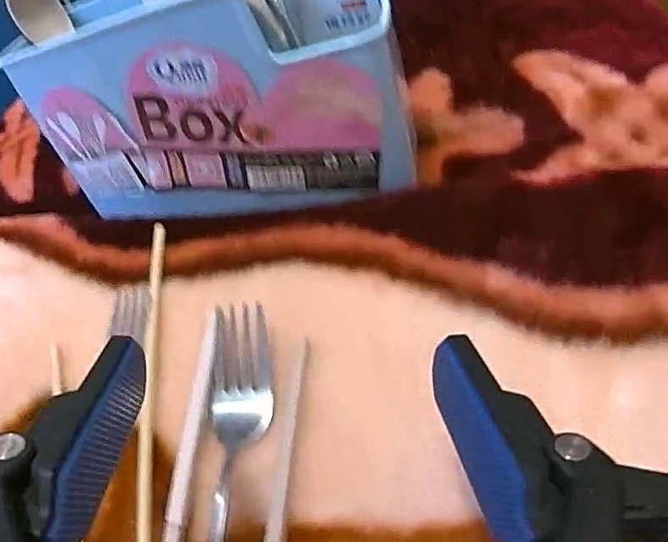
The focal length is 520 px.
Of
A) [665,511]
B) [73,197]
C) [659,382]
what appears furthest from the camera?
[73,197]

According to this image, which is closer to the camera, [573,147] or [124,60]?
[124,60]

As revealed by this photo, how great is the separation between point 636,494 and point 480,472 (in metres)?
0.031

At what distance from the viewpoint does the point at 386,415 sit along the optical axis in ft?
0.556

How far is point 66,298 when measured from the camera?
0.238 m

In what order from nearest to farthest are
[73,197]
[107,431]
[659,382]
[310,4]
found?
[107,431], [659,382], [310,4], [73,197]

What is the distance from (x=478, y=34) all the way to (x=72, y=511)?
326 millimetres

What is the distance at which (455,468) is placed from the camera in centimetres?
15.3

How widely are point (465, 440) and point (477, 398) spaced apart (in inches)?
0.42

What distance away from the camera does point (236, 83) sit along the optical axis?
196 millimetres

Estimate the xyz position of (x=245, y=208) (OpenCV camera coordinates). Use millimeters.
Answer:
(-43, -30, 250)

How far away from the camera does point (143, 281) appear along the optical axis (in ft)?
0.765

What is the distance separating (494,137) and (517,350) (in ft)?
0.426

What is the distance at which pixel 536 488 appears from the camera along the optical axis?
0.244 feet

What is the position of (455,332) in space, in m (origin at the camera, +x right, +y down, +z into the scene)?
(0.043, 0.022, 0.181)

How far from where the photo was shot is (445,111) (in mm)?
263

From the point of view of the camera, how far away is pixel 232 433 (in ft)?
0.579

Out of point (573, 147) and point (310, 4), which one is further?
point (573, 147)

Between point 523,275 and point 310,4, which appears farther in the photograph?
point 310,4

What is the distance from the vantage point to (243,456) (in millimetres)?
171

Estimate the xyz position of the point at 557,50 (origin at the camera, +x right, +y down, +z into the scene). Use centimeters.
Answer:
(13.6, -12.6, 27.0)

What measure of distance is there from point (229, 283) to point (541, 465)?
0.166 m

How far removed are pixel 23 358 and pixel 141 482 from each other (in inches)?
4.11
